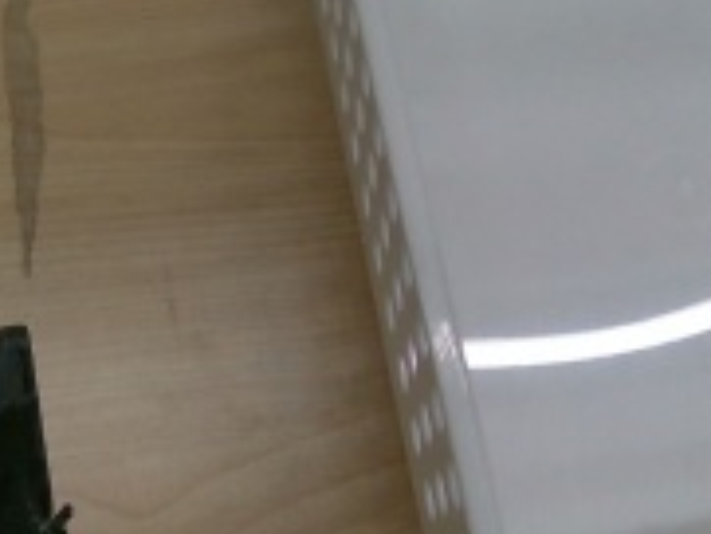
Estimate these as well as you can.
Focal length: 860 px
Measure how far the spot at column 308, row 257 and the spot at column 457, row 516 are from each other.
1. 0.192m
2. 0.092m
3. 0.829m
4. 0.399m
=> 2
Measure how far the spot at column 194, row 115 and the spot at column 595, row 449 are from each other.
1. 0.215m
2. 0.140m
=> 2
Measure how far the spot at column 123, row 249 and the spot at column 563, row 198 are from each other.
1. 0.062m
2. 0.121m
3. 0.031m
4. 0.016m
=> 2
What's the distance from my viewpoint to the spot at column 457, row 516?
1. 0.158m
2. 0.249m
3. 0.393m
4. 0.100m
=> 1
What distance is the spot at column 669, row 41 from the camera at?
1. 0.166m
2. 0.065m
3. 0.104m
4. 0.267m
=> 4
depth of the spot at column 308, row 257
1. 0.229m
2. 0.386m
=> 1
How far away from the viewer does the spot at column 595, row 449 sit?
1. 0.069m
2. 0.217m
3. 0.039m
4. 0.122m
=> 2
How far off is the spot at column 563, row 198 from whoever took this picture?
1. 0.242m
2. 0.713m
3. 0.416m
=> 1
